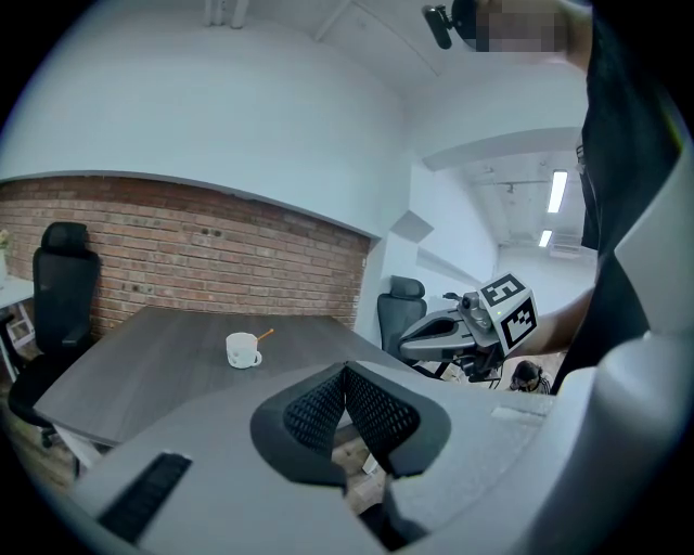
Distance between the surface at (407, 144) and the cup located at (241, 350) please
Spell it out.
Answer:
one hundred seventy-four centimetres
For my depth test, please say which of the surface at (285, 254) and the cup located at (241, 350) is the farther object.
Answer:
the surface at (285, 254)
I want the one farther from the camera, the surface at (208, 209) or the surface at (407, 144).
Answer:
the surface at (407, 144)
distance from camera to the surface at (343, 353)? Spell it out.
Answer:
sixty-seven centimetres
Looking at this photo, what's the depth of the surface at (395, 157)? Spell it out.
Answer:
one hundred sixteen centimetres
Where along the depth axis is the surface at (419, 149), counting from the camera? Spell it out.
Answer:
one hundred seven centimetres
